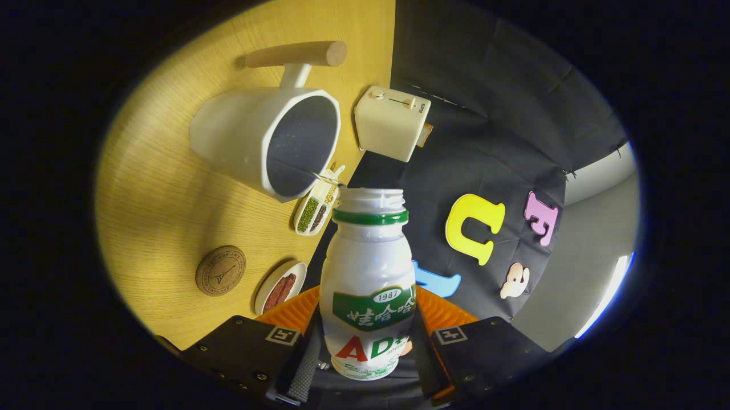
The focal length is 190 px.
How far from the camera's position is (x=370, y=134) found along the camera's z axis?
415mm

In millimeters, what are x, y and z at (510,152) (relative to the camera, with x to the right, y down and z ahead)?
(696, -336, 676)

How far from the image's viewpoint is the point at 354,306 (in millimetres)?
80

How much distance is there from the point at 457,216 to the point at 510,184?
1.133 ft

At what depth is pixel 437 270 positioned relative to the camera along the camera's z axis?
0.678 m

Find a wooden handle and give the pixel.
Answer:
[299,54]

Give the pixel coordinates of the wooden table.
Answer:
(159,200)

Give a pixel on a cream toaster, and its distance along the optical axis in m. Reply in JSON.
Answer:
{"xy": [392, 122], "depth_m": 0.346}

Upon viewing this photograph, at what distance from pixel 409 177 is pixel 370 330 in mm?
683

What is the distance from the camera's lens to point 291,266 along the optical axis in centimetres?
33.6

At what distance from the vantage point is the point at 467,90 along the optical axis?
573 mm

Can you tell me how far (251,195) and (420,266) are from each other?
25.69 inches

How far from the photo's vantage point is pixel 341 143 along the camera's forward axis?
1.292ft

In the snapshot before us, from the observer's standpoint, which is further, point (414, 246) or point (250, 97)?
point (414, 246)

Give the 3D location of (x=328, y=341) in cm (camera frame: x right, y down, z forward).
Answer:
(-2.6, 9.7, 9.2)

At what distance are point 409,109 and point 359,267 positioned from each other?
1.238 ft

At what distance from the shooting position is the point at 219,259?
0.165 metres

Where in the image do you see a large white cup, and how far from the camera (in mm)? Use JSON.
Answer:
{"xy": [239, 137], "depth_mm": 69}

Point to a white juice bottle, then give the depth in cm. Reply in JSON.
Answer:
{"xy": [368, 273], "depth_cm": 8.2}

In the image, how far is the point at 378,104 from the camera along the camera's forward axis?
0.332m

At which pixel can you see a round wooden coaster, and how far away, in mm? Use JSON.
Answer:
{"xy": [220, 271], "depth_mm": 168}

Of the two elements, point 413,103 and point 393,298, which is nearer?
point 393,298
